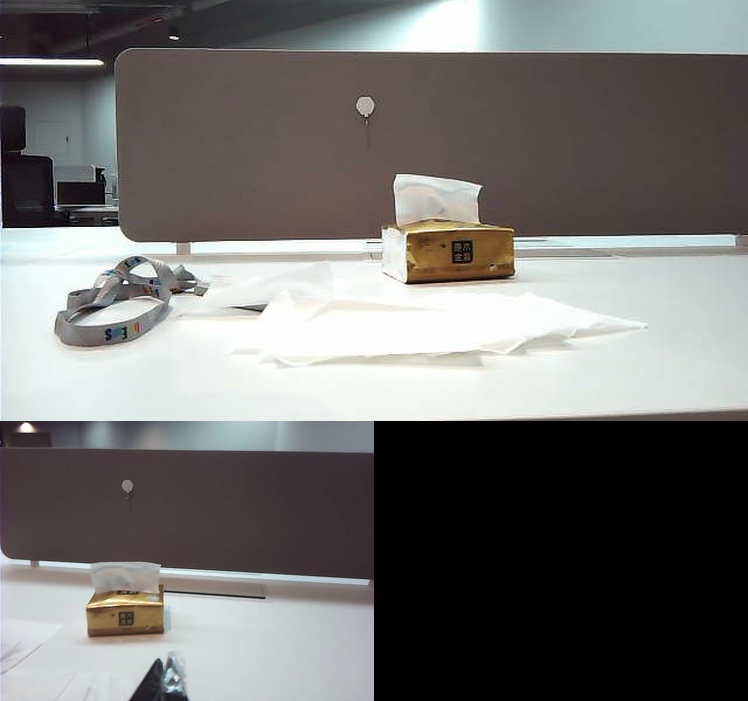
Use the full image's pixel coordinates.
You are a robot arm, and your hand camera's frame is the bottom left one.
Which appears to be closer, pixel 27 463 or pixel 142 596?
pixel 142 596

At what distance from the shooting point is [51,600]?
0.610 metres

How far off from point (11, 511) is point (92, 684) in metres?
0.648

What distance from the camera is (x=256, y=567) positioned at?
0.748 meters

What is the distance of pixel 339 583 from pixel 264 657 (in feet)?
1.501

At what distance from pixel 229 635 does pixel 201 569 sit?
30.3cm

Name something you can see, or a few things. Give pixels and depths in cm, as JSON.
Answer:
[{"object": "tissue box", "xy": [125, 613], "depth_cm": 46.9}]

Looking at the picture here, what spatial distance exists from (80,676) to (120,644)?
89mm

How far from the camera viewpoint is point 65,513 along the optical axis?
0.761m

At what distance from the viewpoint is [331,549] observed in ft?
2.331

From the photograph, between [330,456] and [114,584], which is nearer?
[114,584]

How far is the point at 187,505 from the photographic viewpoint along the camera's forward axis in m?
0.715

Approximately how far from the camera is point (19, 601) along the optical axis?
59.9cm

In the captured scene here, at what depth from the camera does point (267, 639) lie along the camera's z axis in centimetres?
48.1

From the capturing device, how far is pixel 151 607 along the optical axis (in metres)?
0.472

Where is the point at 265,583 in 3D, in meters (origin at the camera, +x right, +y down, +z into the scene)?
(0.211, 0.066, 0.747)

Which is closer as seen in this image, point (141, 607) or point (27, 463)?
point (141, 607)

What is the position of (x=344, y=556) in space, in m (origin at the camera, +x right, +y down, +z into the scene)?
(0.411, -0.009, 0.712)
